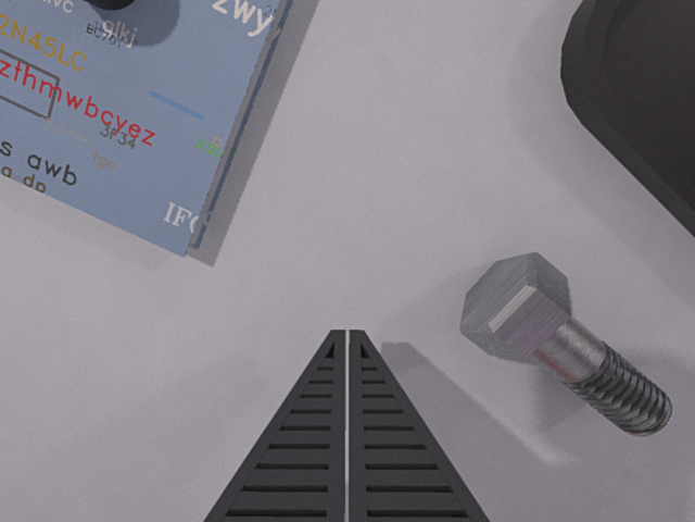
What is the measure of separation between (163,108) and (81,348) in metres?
0.103

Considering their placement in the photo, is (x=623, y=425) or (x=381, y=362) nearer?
(x=381, y=362)

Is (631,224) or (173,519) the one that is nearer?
(631,224)

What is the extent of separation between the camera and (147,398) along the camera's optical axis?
16.4 cm

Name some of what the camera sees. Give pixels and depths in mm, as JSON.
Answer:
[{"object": "bolt", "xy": [573, 355], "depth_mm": 124}]

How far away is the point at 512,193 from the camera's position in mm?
137

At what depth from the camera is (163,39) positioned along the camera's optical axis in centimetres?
11.7

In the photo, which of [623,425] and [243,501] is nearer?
[243,501]

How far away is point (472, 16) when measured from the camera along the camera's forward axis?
0.123 meters

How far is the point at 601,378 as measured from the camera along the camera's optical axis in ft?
0.412

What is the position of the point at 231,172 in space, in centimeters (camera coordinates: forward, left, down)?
(13.9, 4.1, -3.1)

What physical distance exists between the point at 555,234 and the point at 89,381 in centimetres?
19.1

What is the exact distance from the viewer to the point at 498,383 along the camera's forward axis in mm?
156

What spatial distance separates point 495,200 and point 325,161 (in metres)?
0.061

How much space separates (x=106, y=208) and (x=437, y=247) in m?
0.113

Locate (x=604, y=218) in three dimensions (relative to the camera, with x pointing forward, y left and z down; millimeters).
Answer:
(138, -89, -15)

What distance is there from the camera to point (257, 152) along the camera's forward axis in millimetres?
137

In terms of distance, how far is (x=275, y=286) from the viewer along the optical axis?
5.87 inches
